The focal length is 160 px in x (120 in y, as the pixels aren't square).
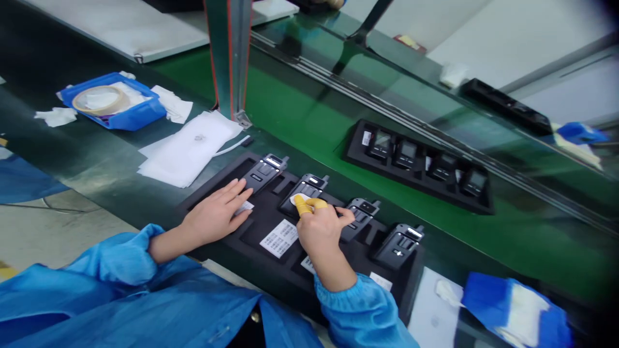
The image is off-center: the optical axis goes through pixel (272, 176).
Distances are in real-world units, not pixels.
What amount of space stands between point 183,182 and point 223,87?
0.876ft

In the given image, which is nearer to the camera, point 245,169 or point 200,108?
point 245,169

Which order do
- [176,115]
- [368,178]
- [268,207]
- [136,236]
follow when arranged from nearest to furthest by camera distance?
[136,236] → [268,207] → [176,115] → [368,178]

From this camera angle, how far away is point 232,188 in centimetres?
29.9

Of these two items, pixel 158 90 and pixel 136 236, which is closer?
pixel 136 236

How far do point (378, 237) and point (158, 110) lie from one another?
617mm

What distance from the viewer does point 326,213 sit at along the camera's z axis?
0.25 meters

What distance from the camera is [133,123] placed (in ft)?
1.08

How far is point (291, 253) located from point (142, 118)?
482 mm

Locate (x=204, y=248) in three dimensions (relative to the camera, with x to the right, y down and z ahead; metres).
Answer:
(-0.124, 0.175, 0.285)

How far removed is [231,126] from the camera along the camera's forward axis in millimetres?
396

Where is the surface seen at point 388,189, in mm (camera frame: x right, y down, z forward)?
(316, 45, 420)

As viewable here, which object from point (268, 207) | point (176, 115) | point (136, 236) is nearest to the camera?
point (136, 236)

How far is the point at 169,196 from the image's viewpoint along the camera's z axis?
1.007ft

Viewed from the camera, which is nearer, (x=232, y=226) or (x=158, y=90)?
(x=232, y=226)

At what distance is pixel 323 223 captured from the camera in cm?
24.2

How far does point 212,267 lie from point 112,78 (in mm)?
554

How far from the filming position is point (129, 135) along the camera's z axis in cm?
35.7

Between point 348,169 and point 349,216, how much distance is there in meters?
0.22

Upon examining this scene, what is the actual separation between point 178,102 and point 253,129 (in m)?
0.21

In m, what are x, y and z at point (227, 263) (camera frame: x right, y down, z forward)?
(-0.081, 0.209, 0.282)

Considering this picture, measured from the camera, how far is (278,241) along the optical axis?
310 mm

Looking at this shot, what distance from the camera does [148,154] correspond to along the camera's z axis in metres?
0.33
